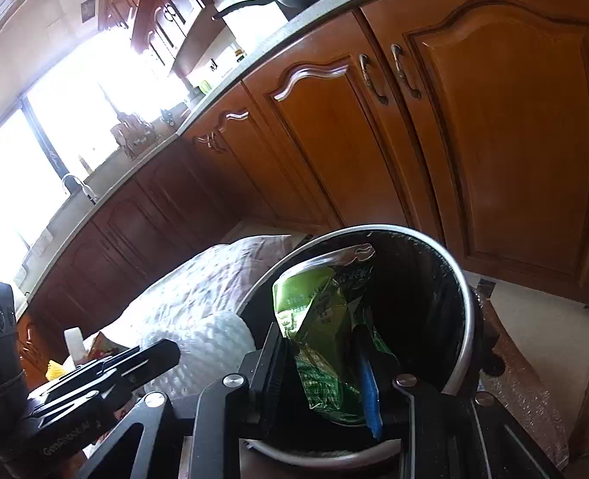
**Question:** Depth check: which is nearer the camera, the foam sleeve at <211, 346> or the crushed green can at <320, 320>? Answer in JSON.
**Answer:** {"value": "crushed green can"}

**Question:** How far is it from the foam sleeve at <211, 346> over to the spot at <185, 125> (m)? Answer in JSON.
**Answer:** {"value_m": 1.316}

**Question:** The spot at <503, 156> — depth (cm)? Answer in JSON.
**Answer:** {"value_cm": 33.5}

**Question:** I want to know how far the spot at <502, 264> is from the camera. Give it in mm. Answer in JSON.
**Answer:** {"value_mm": 485}

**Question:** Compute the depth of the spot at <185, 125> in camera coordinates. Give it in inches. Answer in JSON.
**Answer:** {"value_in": 46.4}

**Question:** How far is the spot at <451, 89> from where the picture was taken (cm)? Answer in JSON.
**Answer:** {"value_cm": 32.8}

